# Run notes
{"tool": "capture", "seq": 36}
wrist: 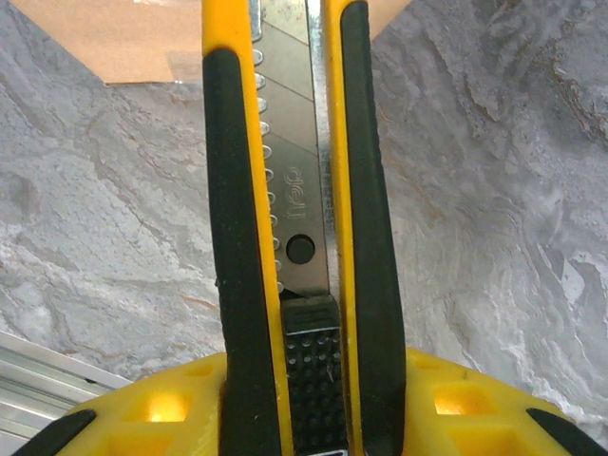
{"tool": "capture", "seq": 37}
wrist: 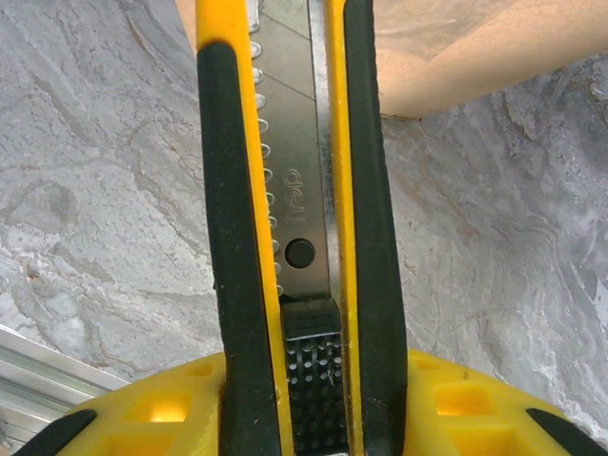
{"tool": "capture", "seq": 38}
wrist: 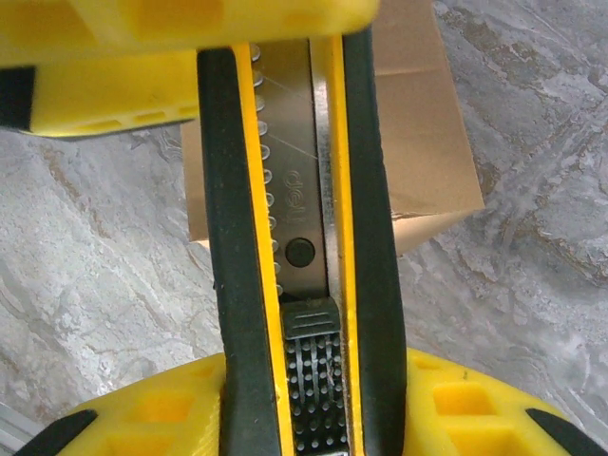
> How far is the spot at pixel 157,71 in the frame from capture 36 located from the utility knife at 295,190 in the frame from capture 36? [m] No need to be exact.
Best guess: 0.16 m.
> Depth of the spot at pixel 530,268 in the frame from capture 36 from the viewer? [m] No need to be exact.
That's 0.28 m.
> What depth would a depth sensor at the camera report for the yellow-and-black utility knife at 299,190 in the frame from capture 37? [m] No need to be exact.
0.08 m or so.
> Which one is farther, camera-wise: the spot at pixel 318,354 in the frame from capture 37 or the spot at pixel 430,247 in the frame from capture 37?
The farther one is the spot at pixel 430,247 in the frame from capture 37.
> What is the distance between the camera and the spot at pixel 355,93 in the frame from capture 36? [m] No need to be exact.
It's roughly 0.07 m from the lens.
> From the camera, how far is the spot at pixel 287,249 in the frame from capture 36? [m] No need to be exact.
0.08 m or so.
